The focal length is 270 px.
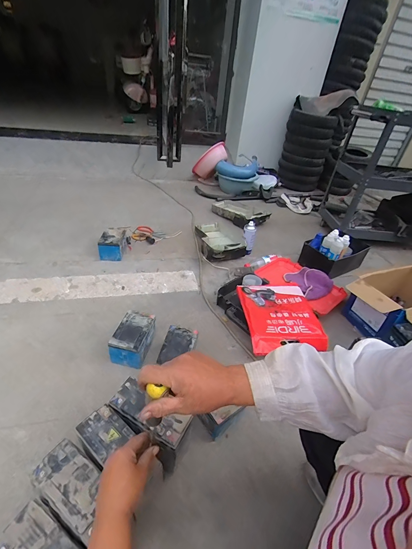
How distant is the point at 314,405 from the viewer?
0.351 metres

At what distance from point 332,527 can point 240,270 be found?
1.074 metres

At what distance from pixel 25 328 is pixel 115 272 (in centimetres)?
42.7

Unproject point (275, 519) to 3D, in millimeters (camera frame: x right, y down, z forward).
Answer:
(154, 544, 589)

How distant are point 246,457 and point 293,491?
125 millimetres

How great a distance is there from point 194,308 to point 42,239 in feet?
3.070

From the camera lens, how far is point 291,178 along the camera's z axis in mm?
2637

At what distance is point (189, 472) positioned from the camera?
644mm

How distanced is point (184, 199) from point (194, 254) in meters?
0.744

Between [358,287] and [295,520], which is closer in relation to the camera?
[295,520]

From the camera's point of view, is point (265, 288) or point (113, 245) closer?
point (265, 288)

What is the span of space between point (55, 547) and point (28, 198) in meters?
1.971

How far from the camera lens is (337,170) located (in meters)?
1.837

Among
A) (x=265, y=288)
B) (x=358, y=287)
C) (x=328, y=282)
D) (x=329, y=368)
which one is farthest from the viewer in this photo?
(x=328, y=282)

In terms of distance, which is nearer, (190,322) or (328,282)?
(190,322)

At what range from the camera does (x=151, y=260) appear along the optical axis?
136.6cm

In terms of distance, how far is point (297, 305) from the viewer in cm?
105.9

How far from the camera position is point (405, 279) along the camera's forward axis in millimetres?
1195

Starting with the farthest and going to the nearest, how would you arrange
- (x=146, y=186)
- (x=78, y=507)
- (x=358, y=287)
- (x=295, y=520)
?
1. (x=146, y=186)
2. (x=358, y=287)
3. (x=295, y=520)
4. (x=78, y=507)

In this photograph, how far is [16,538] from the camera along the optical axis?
41.1 centimetres

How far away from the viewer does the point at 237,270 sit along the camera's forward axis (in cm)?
130.0

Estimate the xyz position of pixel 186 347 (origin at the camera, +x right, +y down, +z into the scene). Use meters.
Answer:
(-0.061, 0.227, 0.824)

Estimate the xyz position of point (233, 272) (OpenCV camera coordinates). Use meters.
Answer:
(0.137, -0.008, 1.303)
